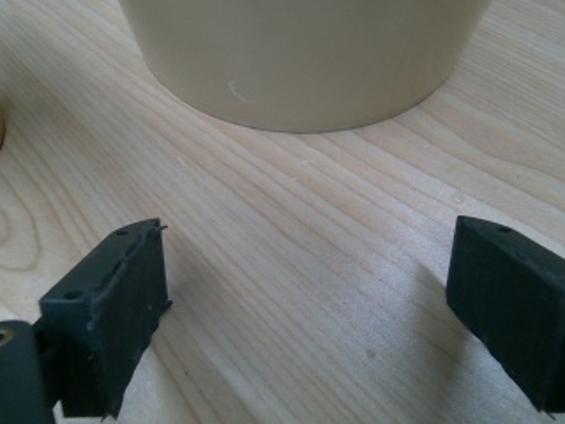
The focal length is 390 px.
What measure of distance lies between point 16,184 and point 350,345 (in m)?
0.11

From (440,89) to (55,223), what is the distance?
138 mm

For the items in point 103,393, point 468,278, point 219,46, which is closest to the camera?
point 103,393

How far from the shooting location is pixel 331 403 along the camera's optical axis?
3.55 inches

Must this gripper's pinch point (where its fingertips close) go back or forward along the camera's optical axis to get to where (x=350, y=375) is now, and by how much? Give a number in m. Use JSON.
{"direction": "back", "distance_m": 0.019}

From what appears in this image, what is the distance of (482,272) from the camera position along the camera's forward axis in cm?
7.7

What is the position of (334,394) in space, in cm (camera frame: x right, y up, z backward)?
(1.2, -4.3, -9.1)

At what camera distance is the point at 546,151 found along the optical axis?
12.8cm

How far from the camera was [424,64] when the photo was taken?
0.389 feet

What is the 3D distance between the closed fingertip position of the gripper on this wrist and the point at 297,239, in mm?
3

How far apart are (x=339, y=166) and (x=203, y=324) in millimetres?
63

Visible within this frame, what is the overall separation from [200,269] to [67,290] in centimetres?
4.8

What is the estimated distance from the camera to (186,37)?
4.26 inches

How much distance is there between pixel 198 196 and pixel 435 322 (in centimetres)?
7.5

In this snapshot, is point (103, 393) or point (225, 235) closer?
point (103, 393)

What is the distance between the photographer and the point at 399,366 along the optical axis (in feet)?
0.31

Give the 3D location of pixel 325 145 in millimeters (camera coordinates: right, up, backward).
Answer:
(14, 22, -128)

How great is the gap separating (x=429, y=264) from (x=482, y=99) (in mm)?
70

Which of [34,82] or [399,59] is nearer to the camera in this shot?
[399,59]

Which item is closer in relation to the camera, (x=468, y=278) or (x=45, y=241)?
(x=468, y=278)

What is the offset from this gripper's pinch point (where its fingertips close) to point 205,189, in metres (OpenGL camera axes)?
(-0.030, 0.013, -0.006)

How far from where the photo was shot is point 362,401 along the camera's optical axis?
0.297 feet

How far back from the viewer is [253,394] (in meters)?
0.09

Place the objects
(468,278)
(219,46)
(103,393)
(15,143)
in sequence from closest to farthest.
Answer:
(103,393)
(468,278)
(219,46)
(15,143)

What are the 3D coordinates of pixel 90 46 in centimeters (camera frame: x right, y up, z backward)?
(-7.7, 6.6, -15.1)

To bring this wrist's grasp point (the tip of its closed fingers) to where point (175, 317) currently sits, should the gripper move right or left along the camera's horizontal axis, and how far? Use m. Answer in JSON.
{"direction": "left", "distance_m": 0.034}

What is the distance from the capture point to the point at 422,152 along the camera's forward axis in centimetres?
12.7
